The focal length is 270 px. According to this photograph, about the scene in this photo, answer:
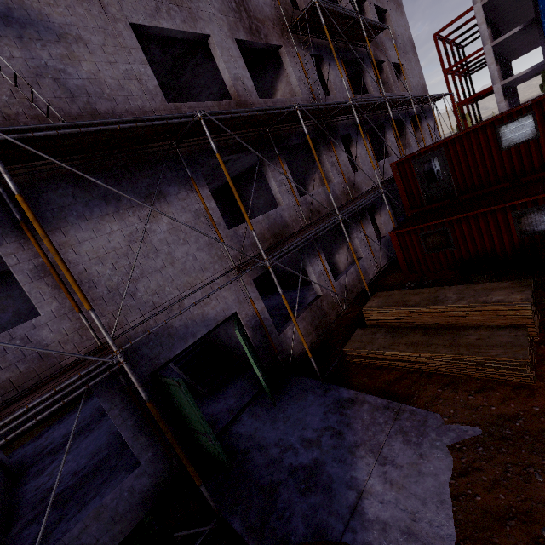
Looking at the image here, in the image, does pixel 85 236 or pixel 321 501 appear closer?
pixel 321 501

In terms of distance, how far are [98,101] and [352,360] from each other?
32.3ft

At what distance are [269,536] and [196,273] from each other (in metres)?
5.96

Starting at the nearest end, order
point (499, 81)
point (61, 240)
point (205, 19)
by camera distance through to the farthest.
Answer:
point (61, 240)
point (205, 19)
point (499, 81)

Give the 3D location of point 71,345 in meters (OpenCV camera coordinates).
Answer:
(-4.23, 1.54, 5.75)

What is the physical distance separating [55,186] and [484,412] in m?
10.2

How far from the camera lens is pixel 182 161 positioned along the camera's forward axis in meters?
7.74

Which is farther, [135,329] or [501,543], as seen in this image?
[135,329]

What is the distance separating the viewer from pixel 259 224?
9609 millimetres

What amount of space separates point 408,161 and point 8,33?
13477mm

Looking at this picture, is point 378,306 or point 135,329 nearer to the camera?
point 135,329

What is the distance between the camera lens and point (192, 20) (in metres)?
8.90

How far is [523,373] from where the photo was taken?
5406 millimetres

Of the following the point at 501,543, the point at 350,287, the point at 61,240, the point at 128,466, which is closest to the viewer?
the point at 501,543

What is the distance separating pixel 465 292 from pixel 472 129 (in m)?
7.03

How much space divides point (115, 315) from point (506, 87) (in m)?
49.9

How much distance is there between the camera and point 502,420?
17.4 feet

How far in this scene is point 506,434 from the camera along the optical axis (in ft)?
16.6

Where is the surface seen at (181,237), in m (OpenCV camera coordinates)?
(-2.55, -0.99, 7.67)

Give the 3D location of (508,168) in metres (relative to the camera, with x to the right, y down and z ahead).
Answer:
(8.93, -3.94, 10.30)

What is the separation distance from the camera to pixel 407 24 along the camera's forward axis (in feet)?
78.6

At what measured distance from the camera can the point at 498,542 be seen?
3.83m

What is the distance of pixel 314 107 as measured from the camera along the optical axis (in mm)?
9750
